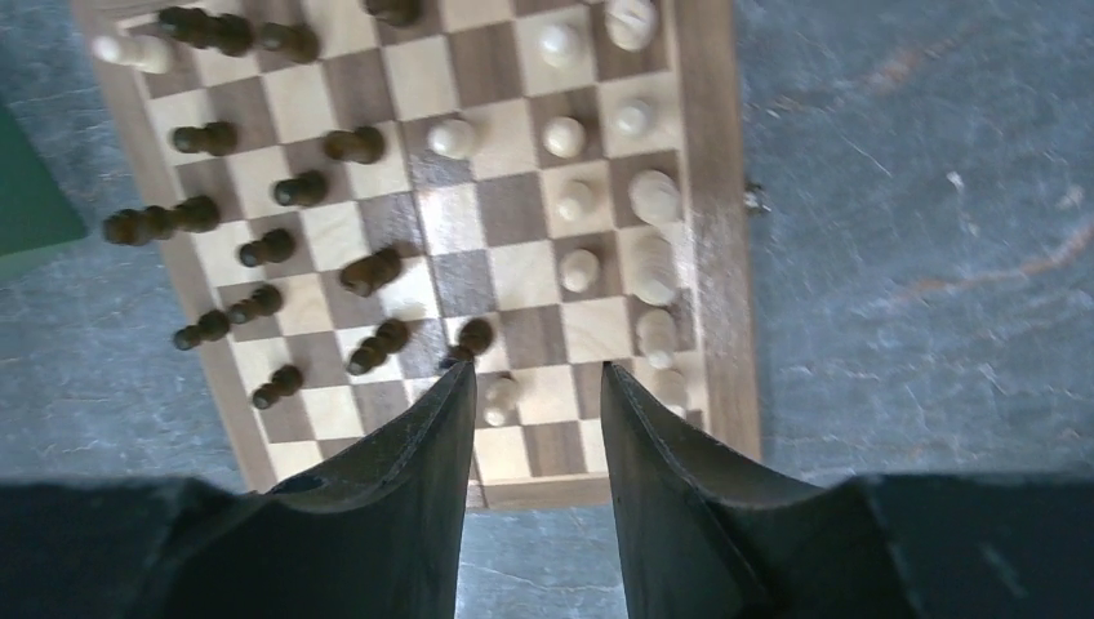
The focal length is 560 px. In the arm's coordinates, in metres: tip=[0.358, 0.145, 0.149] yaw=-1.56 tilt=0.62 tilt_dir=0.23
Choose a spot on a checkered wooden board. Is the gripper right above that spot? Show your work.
Checkered wooden board: at (707, 194)
Where the gripper would land: (573, 290)
Error right in the image ≈ 0.055 m
Error up in the image ≈ 0.040 m
Image right, in the arm's axes = (cos(yaw), sin(yaw)) = (cos(-1.56), sin(-1.56)) = (0.011, -1.000)
Image up, in the arm's axes = (-sin(yaw), cos(yaw)) = (1.000, 0.011)
Move = error right × image right + error up × image up = 0.055 × (0.011, -1.000) + 0.040 × (1.000, 0.011) = (0.041, -0.055) m
Target = tip + move = (0.358, 0.145) + (0.041, -0.055) = (0.399, 0.090) m
Length of the move = √(0.041² + (-0.055)²) = 0.069 m
Lined up (within 0.02 m)? 0.069 ≥ 0.02, so no
